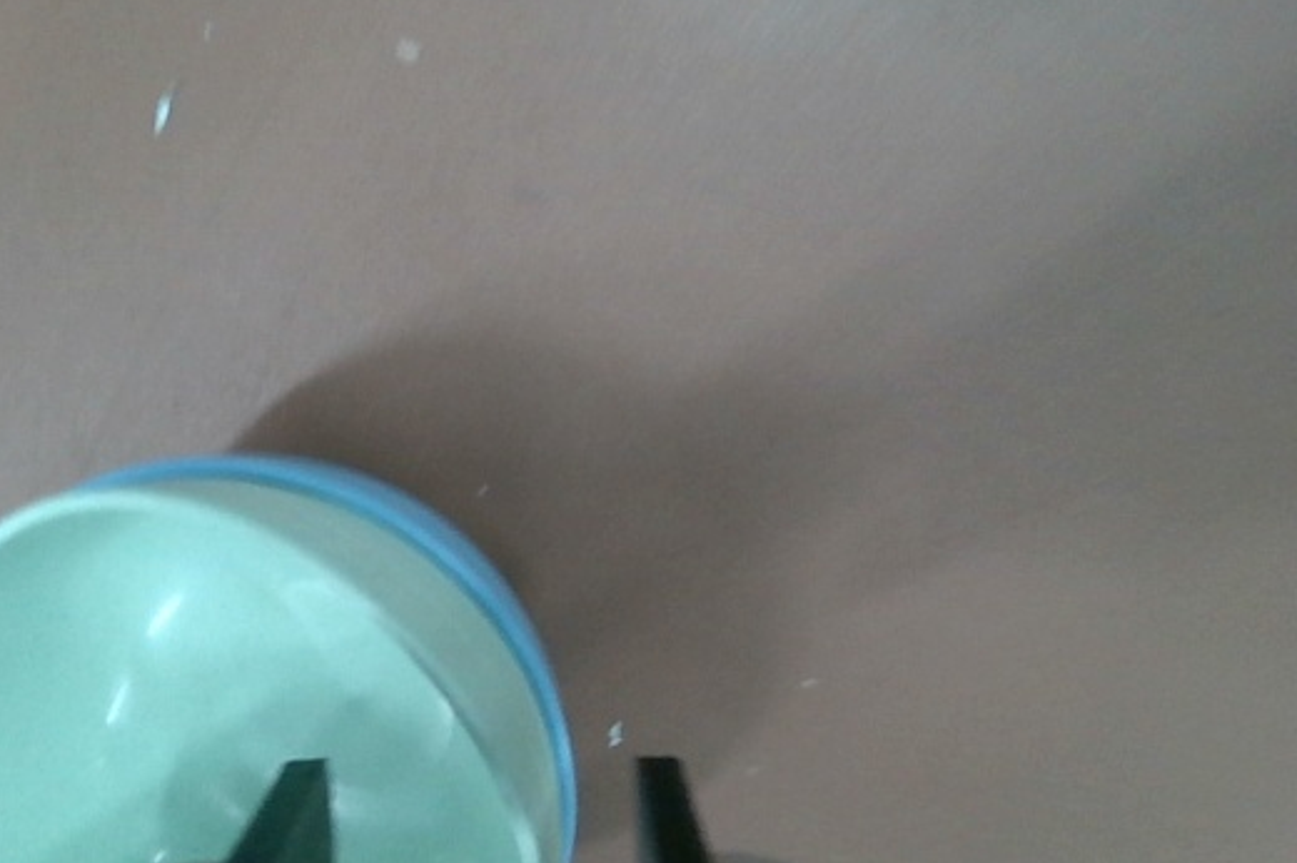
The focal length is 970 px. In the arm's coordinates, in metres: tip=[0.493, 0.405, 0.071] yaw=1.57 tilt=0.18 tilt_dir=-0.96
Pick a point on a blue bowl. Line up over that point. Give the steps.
Blue bowl: at (495, 584)
Spot straight below the gripper: (536, 652)
Error right in the image ≈ -0.003 m
Error up in the image ≈ 0.027 m
Image right, in the arm's axes = (cos(yaw), sin(yaw)) = (cos(1.57), sin(1.57)) = (0.001, 1.000)
Image up, in the arm's axes = (-sin(yaw), cos(yaw)) = (-1.000, 0.001)
Move = error right × image right + error up × image up = -0.003 × (0.001, 1.000) + 0.027 × (-1.000, 0.001) = (-0.027, -0.003) m
Target = tip + move = (0.493, 0.405) + (-0.027, -0.003) = (0.466, 0.402) m
Length of the move = √((-0.027)² + (-0.003)²) = 0.027 m
Lined up before the move (within 0.02 m)? 0.027 ≥ 0.02, so no
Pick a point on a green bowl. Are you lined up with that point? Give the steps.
Green bowl: at (215, 724)
Spot straight below the gripper: (536, 652)
Error right in the image ≈ -0.071 m
Error up in the image ≈ -0.014 m
Image right, in the arm's axes = (cos(yaw), sin(yaw)) = (cos(1.57), sin(1.57)) = (0.001, 1.000)
Image up, in the arm's axes = (-sin(yaw), cos(yaw)) = (-1.000, 0.001)
Move = error right × image right + error up × image up = -0.071 × (0.001, 1.000) + (-0.014) × (-1.000, 0.001) = (0.014, -0.071) m
Target = tip + move = (0.493, 0.405) + (0.014, -0.071) = (0.507, 0.334) m
Length of the move = √(0.014² + (-0.071)²) = 0.072 m
Lined up (within 0.02 m)? 0.072 ≥ 0.02, so no
